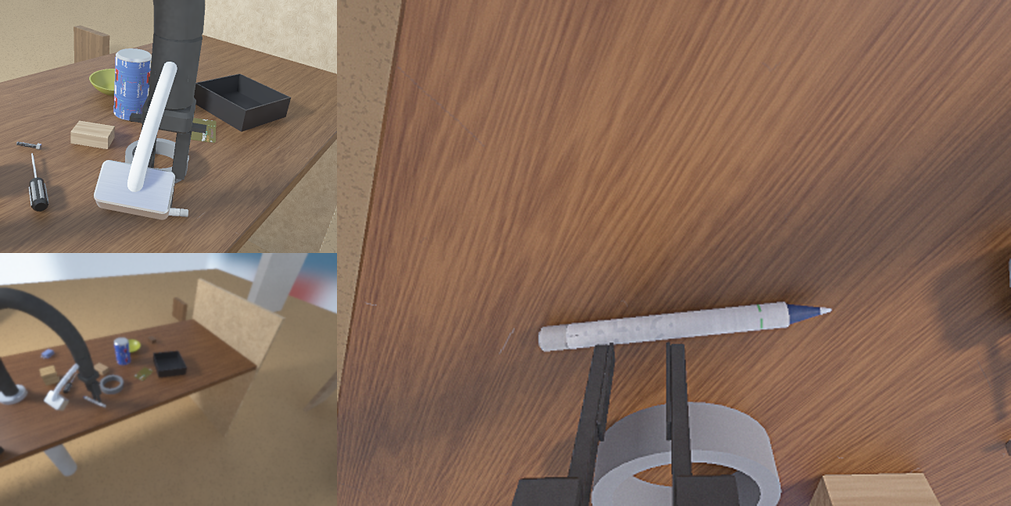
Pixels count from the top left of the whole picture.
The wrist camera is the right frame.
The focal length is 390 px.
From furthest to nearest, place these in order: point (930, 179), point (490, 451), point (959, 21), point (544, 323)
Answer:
point (490, 451) > point (544, 323) > point (930, 179) > point (959, 21)

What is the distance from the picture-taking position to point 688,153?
0.119m

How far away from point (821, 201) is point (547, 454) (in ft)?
0.641

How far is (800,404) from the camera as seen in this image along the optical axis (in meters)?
0.194

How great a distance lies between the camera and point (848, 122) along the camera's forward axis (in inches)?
4.55

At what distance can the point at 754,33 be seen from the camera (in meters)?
0.102

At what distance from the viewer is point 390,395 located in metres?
0.181

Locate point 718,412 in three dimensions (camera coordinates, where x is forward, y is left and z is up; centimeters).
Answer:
(18.9, -2.2, -7.8)

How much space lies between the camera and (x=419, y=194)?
124mm

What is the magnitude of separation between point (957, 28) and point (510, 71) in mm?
120

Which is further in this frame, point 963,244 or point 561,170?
point 963,244

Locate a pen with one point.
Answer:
[674, 325]

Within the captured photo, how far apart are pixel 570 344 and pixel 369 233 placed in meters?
0.079

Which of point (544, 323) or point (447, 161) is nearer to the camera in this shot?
point (447, 161)

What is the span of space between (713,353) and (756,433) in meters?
0.056

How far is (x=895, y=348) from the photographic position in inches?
6.80

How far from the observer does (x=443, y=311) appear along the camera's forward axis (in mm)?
153

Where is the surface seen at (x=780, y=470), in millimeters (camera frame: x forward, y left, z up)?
(231, -63, -129)
